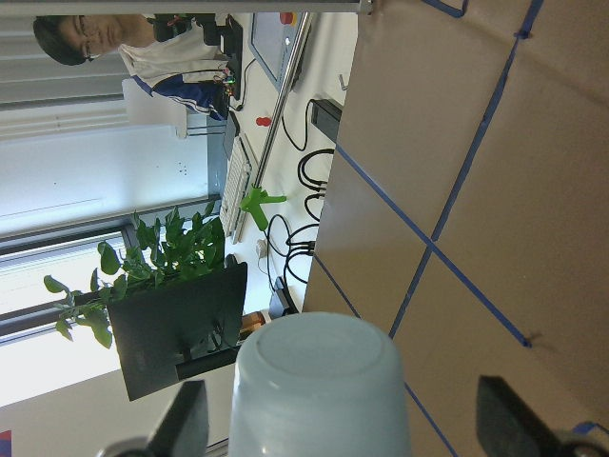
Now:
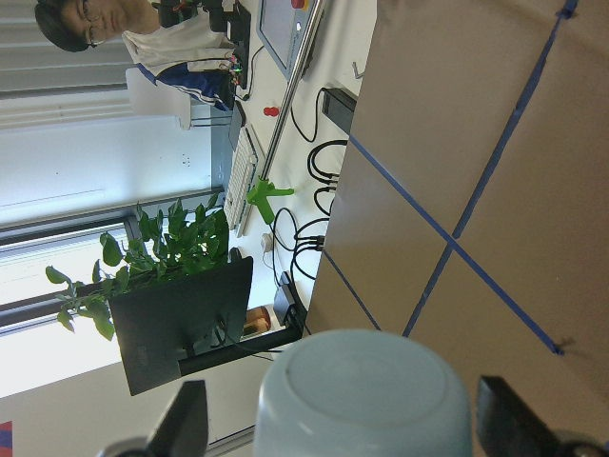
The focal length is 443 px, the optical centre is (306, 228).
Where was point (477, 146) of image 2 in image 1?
[450, 154]
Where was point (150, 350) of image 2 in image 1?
[148, 355]
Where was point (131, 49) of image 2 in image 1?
[128, 61]
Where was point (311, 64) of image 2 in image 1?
[300, 76]
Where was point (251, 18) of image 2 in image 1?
[243, 32]
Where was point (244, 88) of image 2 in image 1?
[237, 98]
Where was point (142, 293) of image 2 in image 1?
[139, 299]
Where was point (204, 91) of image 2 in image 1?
[199, 102]
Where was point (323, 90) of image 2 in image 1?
[311, 102]
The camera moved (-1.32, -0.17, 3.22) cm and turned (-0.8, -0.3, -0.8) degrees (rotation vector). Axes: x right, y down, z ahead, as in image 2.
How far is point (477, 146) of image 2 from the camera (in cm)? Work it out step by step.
Same point in image 1: (450, 154)
Lens distortion: small
Without the rotation = (450, 154) rotated by (0.8, 0.3, 0.8) degrees = (454, 150)
Disparity in x = 454 - 477 = -23 px
Pixels from centre = 454 - 306 = 148 px
Depth = (focal length × move right - pixels from centre × move ahead) / disparity = (443 × (-1.32) - 148 × 3.22) / (-23) = (-584.76 - 476.56) / (-23) = -1061.32 / (-23) = 46.1 cm
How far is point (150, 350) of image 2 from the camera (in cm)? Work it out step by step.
Same point in image 1: (148, 355)
Lens distortion: small
Without the rotation = (148, 355) rotated by (0.8, 0.3, 0.8) degrees = (150, 346)
Disparity in y = 346 - 350 = -4 px, too small to triangulate
Depth by eye ≈ 106.1 cm
